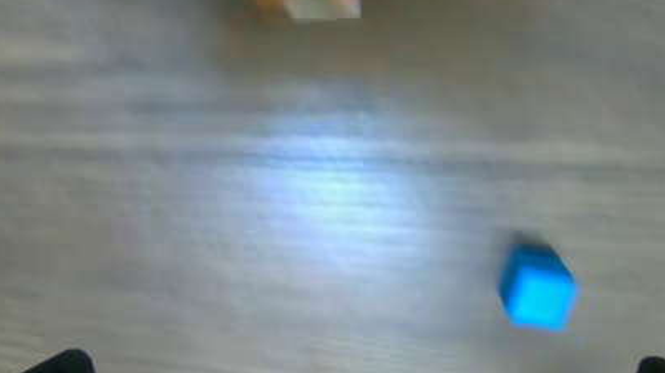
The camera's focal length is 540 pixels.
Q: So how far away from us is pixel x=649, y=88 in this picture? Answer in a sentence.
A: From the viewpoint of this photo, pixel x=649, y=88 is 22.6 cm away.
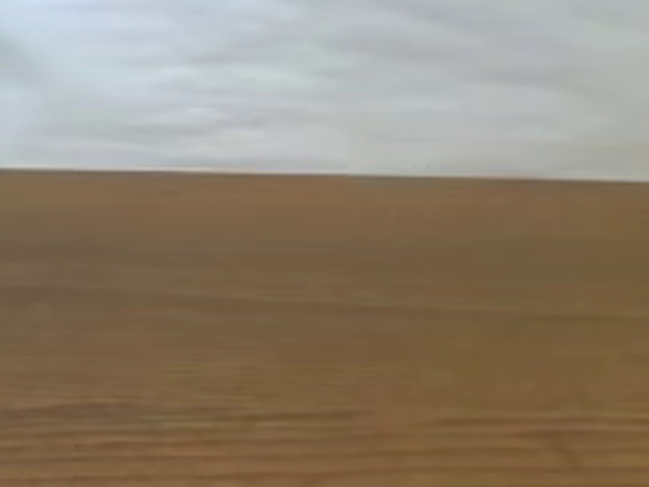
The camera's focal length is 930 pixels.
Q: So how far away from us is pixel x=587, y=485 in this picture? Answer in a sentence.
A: From the viewpoint of this photo, pixel x=587, y=485 is 37.8 cm away.
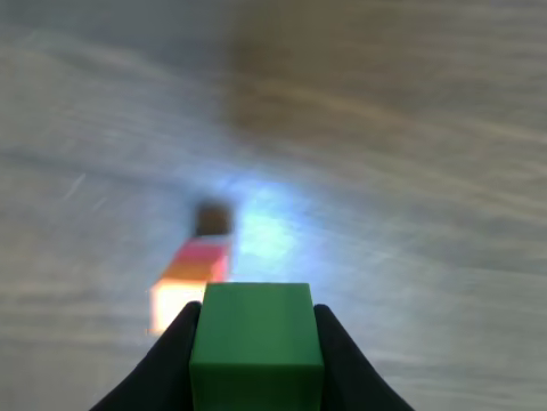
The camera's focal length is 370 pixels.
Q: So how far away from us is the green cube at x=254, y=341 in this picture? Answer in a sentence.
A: From the viewpoint of this photo, the green cube at x=254, y=341 is 7.8 cm away.
